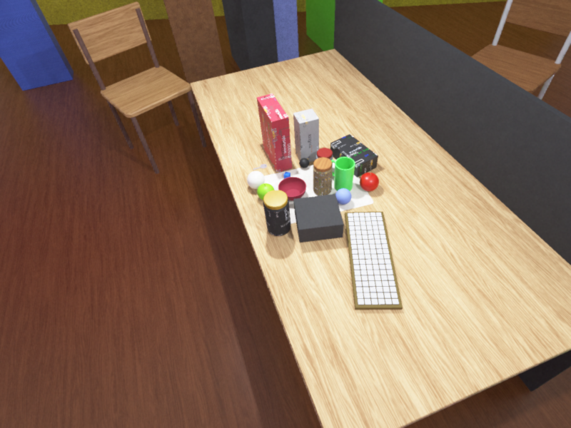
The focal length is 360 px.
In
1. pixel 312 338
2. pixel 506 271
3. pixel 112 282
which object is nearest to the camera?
pixel 312 338

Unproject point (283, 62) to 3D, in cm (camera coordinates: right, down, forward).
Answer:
(-1.4, -85.1, 202.1)

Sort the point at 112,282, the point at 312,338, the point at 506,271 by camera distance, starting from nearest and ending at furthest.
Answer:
1. the point at 312,338
2. the point at 506,271
3. the point at 112,282

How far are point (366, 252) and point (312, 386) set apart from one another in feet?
1.40

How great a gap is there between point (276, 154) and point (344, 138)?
29.3cm

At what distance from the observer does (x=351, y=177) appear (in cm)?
127.0

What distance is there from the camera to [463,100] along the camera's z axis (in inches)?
49.68

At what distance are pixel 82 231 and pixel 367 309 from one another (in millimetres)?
1790

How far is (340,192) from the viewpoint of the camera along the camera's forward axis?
124.3 centimetres

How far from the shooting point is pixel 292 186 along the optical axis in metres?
1.34

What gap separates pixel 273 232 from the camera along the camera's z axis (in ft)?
3.89

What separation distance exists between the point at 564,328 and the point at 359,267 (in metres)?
0.55

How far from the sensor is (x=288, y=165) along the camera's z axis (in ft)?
4.60

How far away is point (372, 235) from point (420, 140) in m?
0.57

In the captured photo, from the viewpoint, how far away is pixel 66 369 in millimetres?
1566

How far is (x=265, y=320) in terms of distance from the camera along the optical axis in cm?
165.5

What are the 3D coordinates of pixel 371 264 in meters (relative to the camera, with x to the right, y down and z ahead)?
(0.261, 0.153, 1.091)

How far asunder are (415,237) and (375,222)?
135 mm

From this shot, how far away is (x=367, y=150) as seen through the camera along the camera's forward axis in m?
1.37

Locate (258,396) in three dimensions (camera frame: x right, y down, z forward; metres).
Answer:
(-0.110, 0.732, 1.444)

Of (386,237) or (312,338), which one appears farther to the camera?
(386,237)

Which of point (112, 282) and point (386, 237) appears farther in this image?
point (112, 282)
